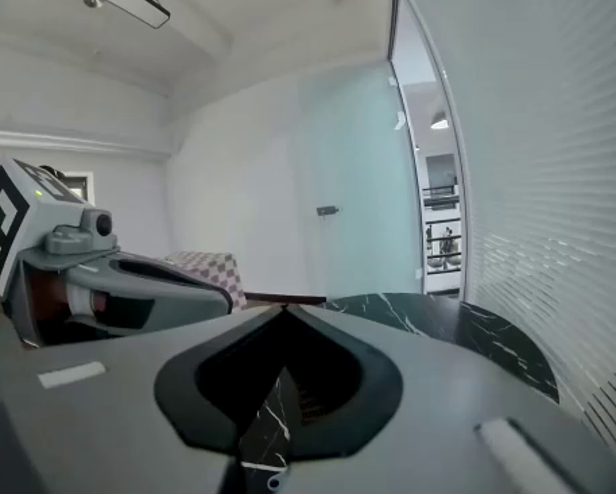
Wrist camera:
Give me the range from the camera to the surface at (175, 169). Use meters. -> About 2.27 m.
Given the surface at (476, 255) and the surface at (143, 84), return the one closer to the camera. -> The surface at (476, 255).
I'd like the distance from the camera to the surface at (223, 74). Use meters. -> About 1.81 m.
closer to camera: the surface at (241, 290) or the surface at (132, 224)? -> The surface at (241, 290).
Estimate how far from the lens the surface at (320, 87) is. Use meters. -> About 1.58 m.
Straight-line distance, the surface at (223, 74) to the surface at (143, 84)? Use meters. -> About 1.28 m.
